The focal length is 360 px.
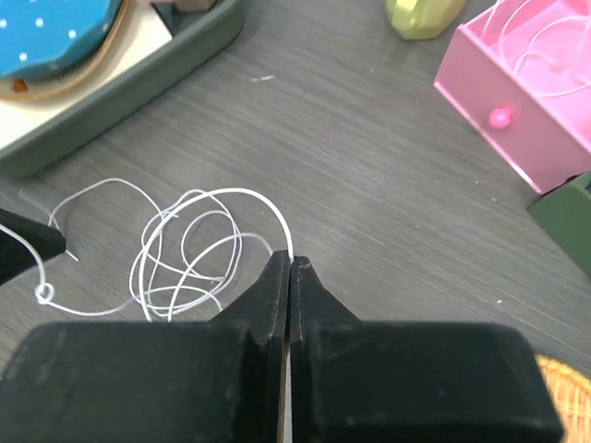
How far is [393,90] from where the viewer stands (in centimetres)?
36.2

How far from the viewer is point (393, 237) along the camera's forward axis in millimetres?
324

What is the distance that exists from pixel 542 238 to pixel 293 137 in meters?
0.243

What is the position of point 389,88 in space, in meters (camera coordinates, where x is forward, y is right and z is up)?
(0.363, 0.093, 0.134)

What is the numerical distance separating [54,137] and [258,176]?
0.186 metres

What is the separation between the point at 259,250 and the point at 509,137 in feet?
0.795

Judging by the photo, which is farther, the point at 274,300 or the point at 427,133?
the point at 427,133

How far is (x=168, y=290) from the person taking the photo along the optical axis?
1.071 ft

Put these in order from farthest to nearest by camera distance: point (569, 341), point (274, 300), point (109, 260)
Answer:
point (109, 260) > point (569, 341) > point (274, 300)

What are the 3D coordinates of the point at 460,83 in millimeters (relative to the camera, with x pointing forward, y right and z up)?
(328, 149, 126)

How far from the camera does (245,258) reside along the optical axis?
1.078ft

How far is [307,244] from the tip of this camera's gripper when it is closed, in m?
0.179

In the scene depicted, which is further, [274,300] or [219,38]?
[219,38]

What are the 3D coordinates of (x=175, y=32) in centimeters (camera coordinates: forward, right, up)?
(39.6, -13.4, 20.8)

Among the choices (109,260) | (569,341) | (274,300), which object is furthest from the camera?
(109,260)

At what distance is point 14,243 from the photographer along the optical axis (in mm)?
230

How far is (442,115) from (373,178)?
9.5cm

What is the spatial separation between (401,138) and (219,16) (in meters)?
0.202

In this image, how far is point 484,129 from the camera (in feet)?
1.106

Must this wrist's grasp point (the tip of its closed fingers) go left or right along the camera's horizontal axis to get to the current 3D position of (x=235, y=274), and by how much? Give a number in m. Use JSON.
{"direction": "left", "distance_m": 0.052}

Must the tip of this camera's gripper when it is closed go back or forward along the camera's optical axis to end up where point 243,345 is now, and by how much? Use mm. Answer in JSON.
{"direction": "back", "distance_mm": 109}

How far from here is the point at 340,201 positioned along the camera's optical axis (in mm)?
336

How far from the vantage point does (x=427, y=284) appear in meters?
0.311

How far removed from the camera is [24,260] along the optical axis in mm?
241

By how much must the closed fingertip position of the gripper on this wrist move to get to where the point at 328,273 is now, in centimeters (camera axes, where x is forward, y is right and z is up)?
(17.0, 3.0, -2.8)

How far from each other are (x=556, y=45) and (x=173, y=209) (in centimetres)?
41.1

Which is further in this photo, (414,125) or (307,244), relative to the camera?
(414,125)
